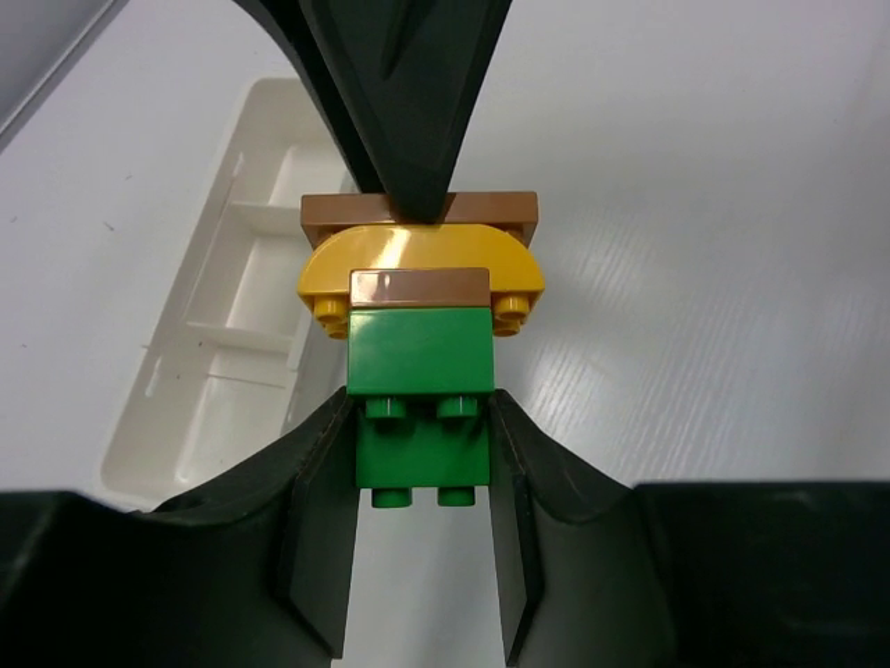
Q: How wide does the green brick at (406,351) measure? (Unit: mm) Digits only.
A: 20
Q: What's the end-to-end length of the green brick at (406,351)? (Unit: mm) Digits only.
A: 33
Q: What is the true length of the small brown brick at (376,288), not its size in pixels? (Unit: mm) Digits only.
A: 33
